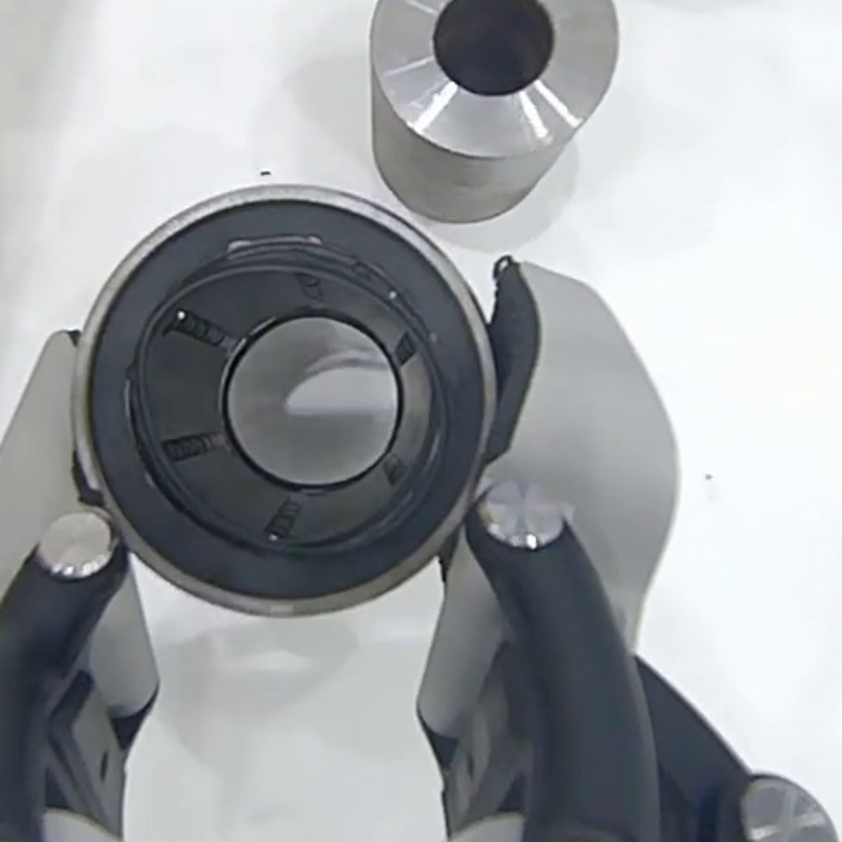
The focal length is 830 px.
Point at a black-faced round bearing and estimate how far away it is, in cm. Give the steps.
Position in the image: (206, 497)
Edge pixels: (283, 187), (283, 614)
Apparent span = 614 − 187 = 427 px
Actual span ≈ 5.1 cm
Distance from the camera = focal length × actual span / apparent span = 830 × 5.1 / 427 = 9.9 cm
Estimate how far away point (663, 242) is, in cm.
16.8
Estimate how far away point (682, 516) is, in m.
0.16
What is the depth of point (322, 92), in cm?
17.7
